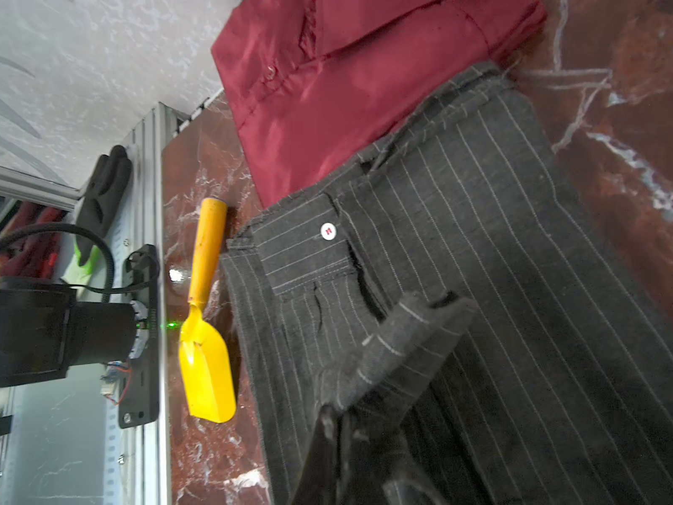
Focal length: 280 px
Estimate the camera's range to the spot at (524, 224). I need it in centimeters. 14.4 cm
From the camera's viewpoint, is the spot at (11, 167) closer in than the spot at (141, 299)? no
As seen in the photo, which lies farther from the camera: the spot at (173, 314) or the spot at (159, 84)? the spot at (159, 84)
need distance the spot at (173, 314) to the spot at (524, 224)
I need it in centimeters. 34.9 cm
Work out how far the spot at (667, 486) is from the camera's viewpoint. I need it in centimeters. 11.7 cm
